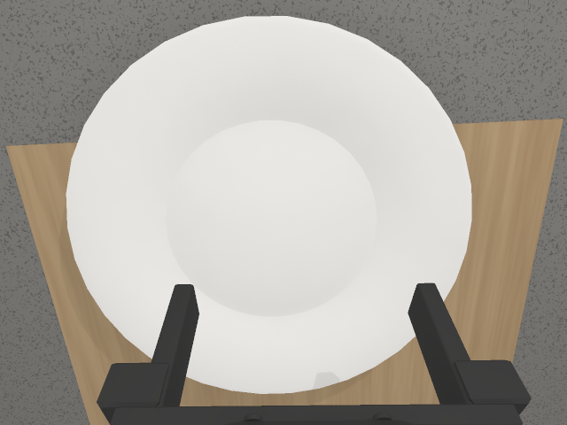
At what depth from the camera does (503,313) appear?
0.22m

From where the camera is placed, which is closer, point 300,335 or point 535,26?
point 535,26

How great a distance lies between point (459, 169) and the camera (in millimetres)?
169

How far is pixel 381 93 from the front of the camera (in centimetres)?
16.1

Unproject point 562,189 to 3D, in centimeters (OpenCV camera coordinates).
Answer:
(14.9, -1.3, 19.4)

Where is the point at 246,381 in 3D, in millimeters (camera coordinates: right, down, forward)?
(-21, 98, 210)

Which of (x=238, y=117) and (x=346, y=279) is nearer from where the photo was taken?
(x=238, y=117)

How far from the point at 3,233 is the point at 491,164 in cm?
26.2

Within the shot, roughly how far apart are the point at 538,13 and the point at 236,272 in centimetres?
19.3

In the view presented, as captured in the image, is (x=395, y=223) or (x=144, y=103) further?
(x=395, y=223)

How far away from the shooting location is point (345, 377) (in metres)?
0.21

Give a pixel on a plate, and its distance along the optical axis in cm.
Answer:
(269, 200), 18.8 cm

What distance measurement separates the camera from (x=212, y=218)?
191mm

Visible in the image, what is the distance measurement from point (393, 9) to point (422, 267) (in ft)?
0.41

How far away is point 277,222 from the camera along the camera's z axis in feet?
0.63

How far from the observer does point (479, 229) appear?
20.0 cm

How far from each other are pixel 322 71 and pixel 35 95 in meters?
0.14

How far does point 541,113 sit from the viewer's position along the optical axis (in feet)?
0.59
